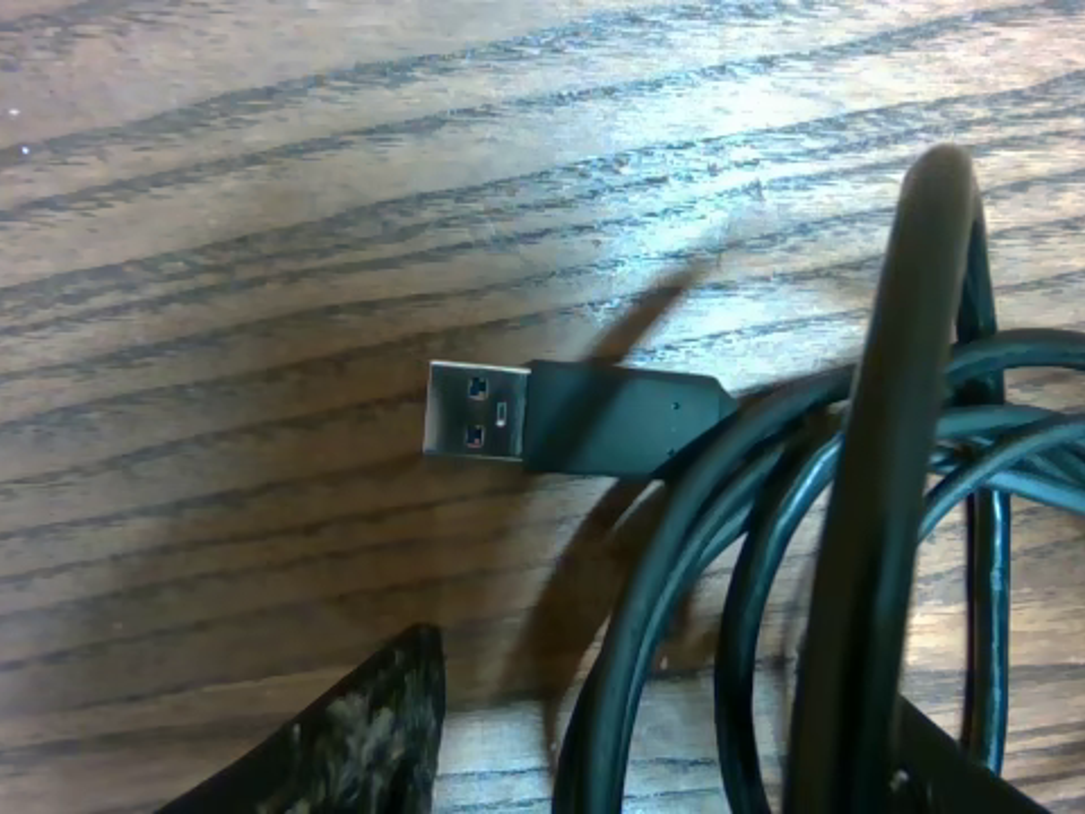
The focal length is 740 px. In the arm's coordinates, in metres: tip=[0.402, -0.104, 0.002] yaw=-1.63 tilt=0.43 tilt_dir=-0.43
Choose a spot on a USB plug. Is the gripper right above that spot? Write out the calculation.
USB plug: at (480, 417)
Spot straight below the gripper: (623, 668)
Gap right in the image ≈ -0.018 m
Gap up in the image ≈ 0.032 m
Image right, in the arm's axes = (cos(yaw), sin(yaw)) = (cos(-1.63), sin(-1.63)) = (-0.059, -0.998)
Image up, in the arm's axes = (-sin(yaw), cos(yaw)) = (0.998, -0.059)
Move = gap right × image right + gap up × image up = -0.018 × (-0.059, -0.998) + 0.032 × (0.998, -0.059) = (0.033, 0.016) m
Goal = tip + move = (0.402, -0.104) + (0.033, 0.016) = (0.435, -0.088) m
Length of the move = √(0.033² + 0.016²) = 0.037 m
Lined up (within 0.02 m)? 0.037 ≥ 0.02, so no
